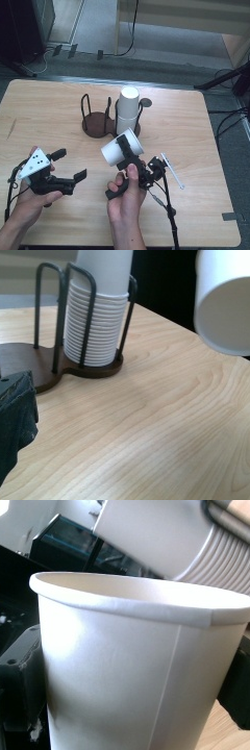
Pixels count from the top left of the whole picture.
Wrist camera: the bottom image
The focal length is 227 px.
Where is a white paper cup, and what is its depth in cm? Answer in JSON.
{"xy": [133, 667], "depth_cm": 5.7}
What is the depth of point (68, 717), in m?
0.072
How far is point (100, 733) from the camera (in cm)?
6.8
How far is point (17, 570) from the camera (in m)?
1.310
